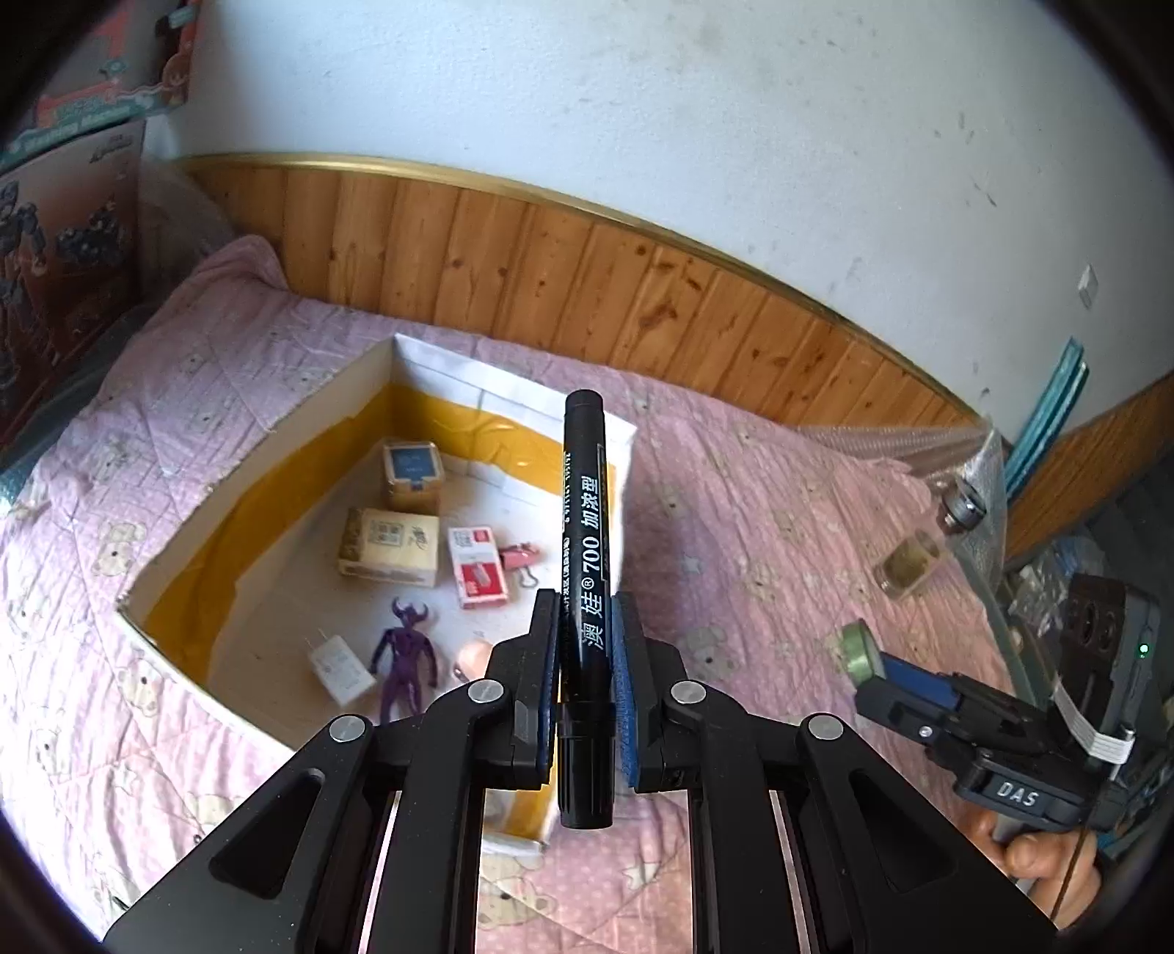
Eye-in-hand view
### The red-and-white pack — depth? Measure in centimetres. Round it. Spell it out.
thirty-four centimetres

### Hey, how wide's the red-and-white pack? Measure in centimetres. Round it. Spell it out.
four centimetres

